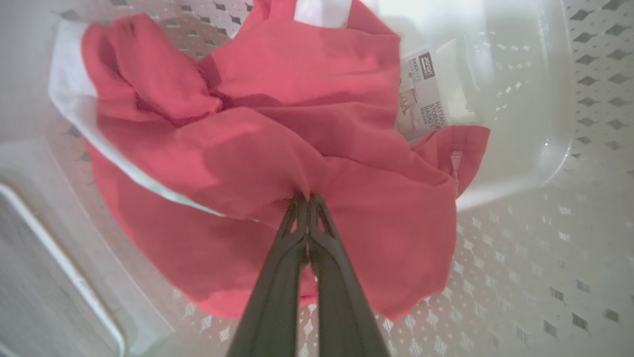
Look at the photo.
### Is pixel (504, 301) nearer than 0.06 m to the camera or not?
No

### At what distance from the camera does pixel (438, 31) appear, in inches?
About 6.6 in

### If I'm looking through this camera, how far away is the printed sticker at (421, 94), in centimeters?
About 18.2 cm

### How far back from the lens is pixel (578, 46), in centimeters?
About 11.3 cm

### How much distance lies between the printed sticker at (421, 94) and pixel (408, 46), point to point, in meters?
About 0.035 m

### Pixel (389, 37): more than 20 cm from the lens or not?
No

